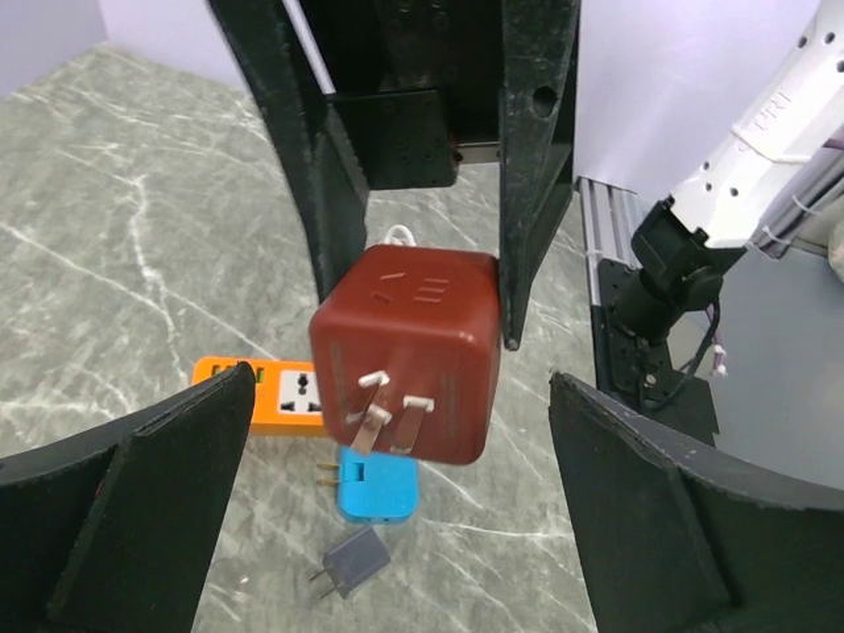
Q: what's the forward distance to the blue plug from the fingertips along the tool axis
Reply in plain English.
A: Something like 63 mm.
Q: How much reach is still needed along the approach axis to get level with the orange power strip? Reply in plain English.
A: 106 mm forward.
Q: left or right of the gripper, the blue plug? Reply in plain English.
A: Looks like left.
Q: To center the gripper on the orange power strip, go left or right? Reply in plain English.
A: Left, that's it.
